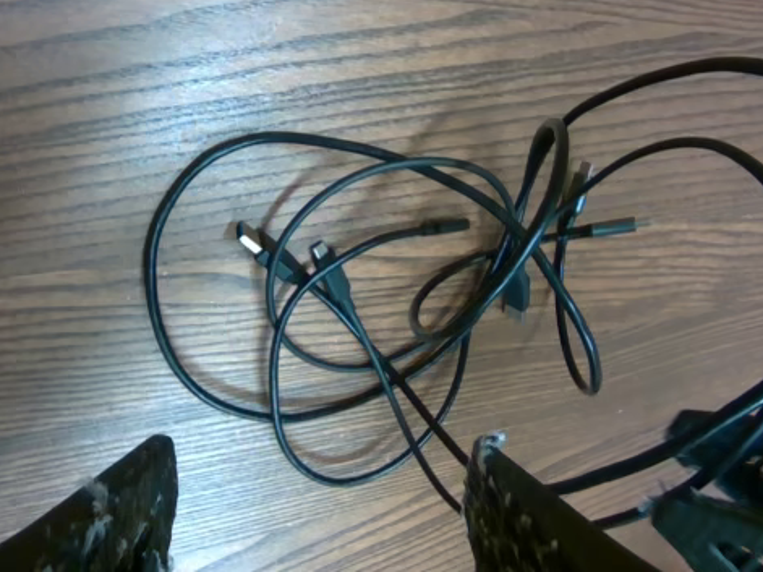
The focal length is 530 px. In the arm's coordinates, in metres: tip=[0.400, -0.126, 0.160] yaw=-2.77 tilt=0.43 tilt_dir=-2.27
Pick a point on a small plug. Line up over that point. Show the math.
Small plug: at (260, 245)
Going straight down, the gripper lands at: (193, 267)
Offset right in the picture: about 0.031 m
Offset up in the picture: about 0.010 m
Picture right, in the arm's axes = (cos(yaw), sin(yaw)) = (cos(-2.77), sin(-2.77)) = (-0.932, -0.363)
Picture up, in the arm's axes = (-sin(yaw), cos(yaw)) = (0.363, -0.932)
Move = offset right * picture right + offset up * picture up = 0.031 * (-0.932, -0.363) + 0.010 * (0.363, -0.932) = (-0.025, -0.021) m
Target = tip + move = (0.400, -0.126) + (-0.025, -0.021) = (0.375, -0.147) m
Distance to move = sqrt((-0.025)^2 + (-0.021)^2) = 0.033 m
Lined up before the move (within 0.02 m)? 0.033 >= 0.02, so no
